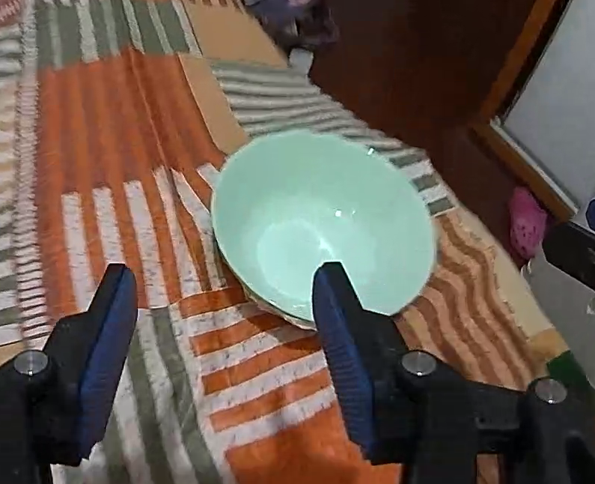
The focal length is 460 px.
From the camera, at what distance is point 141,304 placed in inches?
10.47

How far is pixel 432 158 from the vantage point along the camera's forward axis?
134.0 centimetres

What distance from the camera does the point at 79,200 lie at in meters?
0.304

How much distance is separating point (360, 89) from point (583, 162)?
2.519 feet

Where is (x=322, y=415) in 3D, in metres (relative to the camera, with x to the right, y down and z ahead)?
(0.017, 0.101, 0.255)

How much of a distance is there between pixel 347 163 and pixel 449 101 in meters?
1.389

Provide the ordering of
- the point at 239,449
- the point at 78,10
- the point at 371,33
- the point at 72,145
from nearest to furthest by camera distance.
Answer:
the point at 239,449 → the point at 72,145 → the point at 78,10 → the point at 371,33

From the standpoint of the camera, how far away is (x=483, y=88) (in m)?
1.675

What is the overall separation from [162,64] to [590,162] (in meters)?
1.225

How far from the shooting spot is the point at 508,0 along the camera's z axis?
1.571 meters

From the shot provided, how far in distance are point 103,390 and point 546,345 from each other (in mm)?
359

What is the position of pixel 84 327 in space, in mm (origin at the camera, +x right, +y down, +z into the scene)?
(-44, 20, 90)

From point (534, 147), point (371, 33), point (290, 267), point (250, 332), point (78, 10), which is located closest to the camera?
point (250, 332)

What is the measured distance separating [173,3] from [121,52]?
141mm

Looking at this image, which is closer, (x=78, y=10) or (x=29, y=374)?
(x=29, y=374)

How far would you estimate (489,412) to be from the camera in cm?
7.8

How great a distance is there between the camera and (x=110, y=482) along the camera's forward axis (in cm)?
20.4

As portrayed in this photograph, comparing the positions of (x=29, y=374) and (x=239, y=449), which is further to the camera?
(x=239, y=449)

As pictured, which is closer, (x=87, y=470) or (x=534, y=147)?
(x=87, y=470)

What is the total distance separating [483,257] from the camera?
34.0 centimetres

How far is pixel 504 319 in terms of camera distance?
0.327 metres

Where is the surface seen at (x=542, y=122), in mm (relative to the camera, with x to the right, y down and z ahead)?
(747, -317, 1206)

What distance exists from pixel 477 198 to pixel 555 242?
121.9 cm
